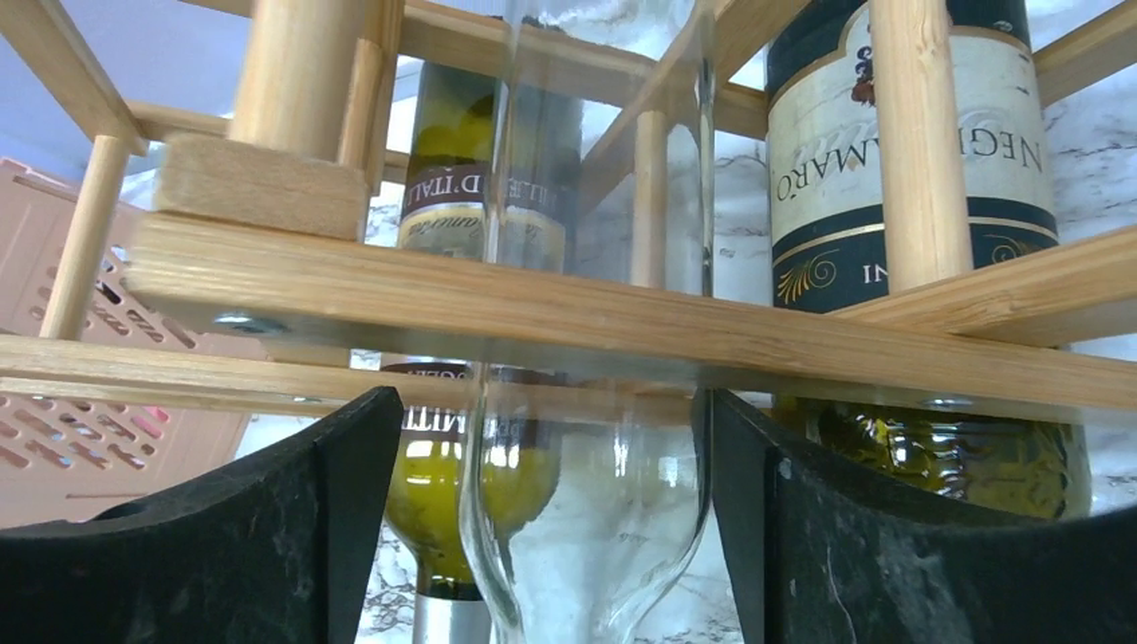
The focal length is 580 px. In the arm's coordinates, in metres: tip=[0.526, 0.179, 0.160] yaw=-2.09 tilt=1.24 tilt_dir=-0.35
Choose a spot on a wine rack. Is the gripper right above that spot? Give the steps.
Wine rack: at (219, 251)
Spot straight below the gripper: (551, 399)
Error right in the image ≈ 0.015 m, ignoring height (the point only appears left of the landing spot because of the viewpoint)
Error up in the image ≈ -0.004 m
Image right, in the arm's axes = (cos(yaw), sin(yaw)) = (cos(-2.09), sin(-2.09)) = (-0.496, -0.868)
Image up, in the arm's axes = (-sin(yaw), cos(yaw)) = (0.868, -0.496)
Move = error right * image right + error up * image up = 0.015 * (-0.496, -0.868) + (-0.004) * (0.868, -0.496) = (-0.011, -0.011) m
Goal = tip + move = (0.526, 0.179) + (-0.011, -0.011) = (0.515, 0.168) m
Length of the move = sqrt((-0.011)^2 + (-0.011)^2) = 0.016 m
Lined up (within 0.02 m)? 0.016 < 0.02, so yes
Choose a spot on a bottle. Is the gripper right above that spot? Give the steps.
Bottle: at (1004, 463)
Spot straight below the gripper: (551, 399)
Error right in the image ≈ 0.098 m
Error up in the image ≈ -0.018 m
Image right, in the arm's axes = (cos(yaw), sin(yaw)) = (cos(-2.09), sin(-2.09)) = (-0.496, -0.868)
Image up, in the arm's axes = (-sin(yaw), cos(yaw)) = (0.868, -0.496)
Move = error right * image right + error up * image up = 0.098 * (-0.496, -0.868) + (-0.018) * (0.868, -0.496) = (-0.064, -0.076) m
Goal = tip + move = (0.526, 0.179) + (-0.064, -0.076) = (0.462, 0.103) m
Length of the move = sqrt((-0.064)^2 + (-0.076)^2) = 0.099 m
Lined up (within 0.02 m)? 0.099 >= 0.02, so no
